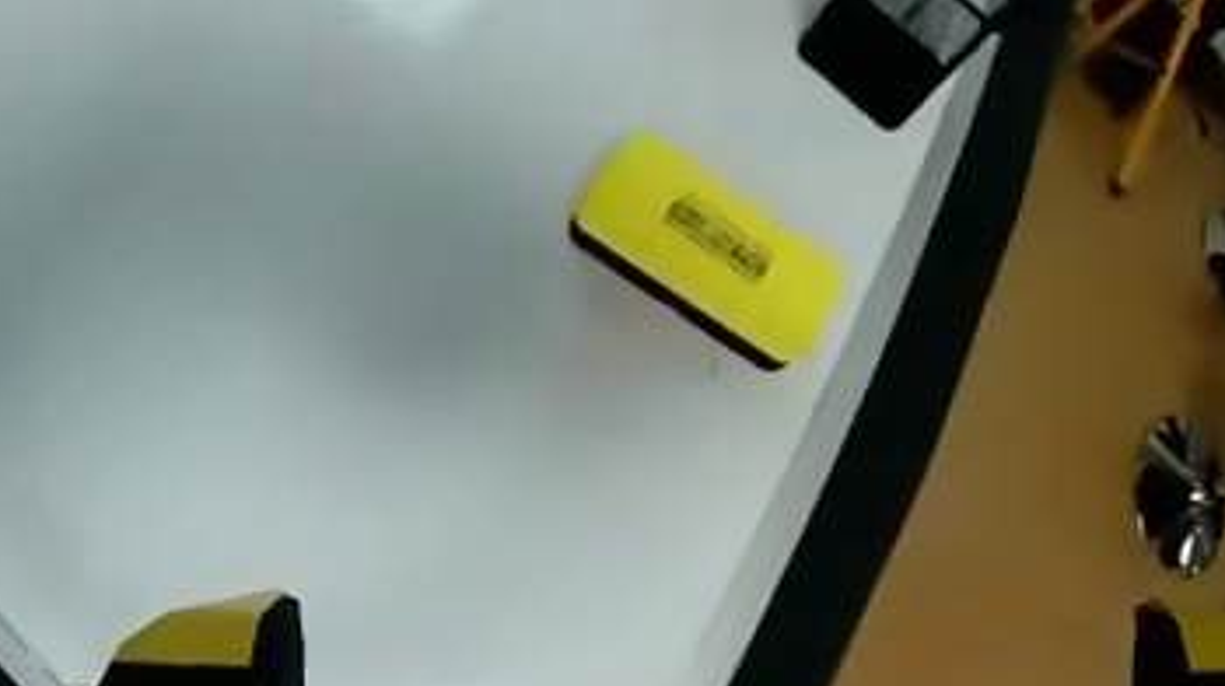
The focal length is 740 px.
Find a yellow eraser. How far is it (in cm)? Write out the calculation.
Position in the image: (656, 222)
Endpoints: (595, 173), (821, 333)
Span in pixels = √((821 − 595)² + (333 − 173)²) = 277 px
True span ≈ 11.2 cm
Distance from the camera = focal length × true span ÷ span in pixels = 740 × 11.2 ÷ 277 = 29.9 cm
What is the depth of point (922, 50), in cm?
34.5
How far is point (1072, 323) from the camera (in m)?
1.455
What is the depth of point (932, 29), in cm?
33.2
